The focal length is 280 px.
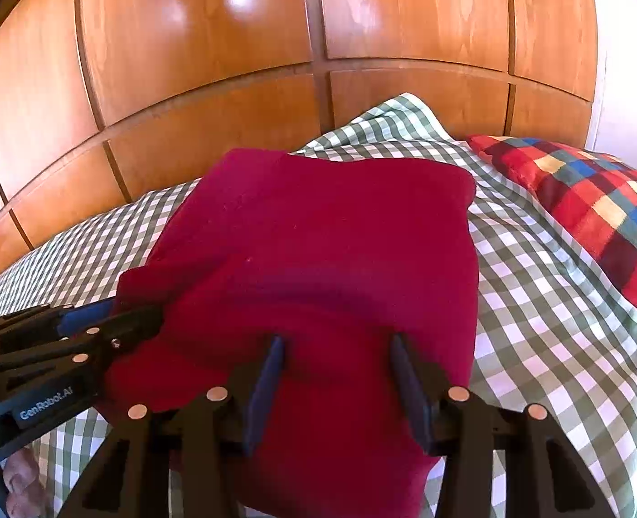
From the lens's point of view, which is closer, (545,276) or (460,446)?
(460,446)

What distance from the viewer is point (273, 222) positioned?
0.510 ft

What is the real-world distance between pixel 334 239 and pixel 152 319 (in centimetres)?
10.3

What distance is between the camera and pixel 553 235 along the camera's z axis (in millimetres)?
190

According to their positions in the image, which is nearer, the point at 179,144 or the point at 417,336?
the point at 417,336

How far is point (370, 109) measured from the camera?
388mm

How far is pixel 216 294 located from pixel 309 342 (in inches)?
2.02

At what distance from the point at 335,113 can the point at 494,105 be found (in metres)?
0.291

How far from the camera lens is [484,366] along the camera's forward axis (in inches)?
5.04

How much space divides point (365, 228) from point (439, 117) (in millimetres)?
381

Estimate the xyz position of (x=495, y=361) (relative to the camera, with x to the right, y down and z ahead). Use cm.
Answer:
(10.0, 5.7, 12.9)

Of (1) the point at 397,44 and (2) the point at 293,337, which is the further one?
(1) the point at 397,44

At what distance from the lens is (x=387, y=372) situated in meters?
0.102

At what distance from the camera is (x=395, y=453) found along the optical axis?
0.081 metres

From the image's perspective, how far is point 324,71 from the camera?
1.132 ft

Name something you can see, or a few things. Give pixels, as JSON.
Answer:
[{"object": "multicoloured plaid pillow", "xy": [608, 207]}]

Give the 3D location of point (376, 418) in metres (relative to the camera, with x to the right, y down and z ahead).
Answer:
(0.021, 0.059, 0.090)

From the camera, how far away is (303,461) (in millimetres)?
80
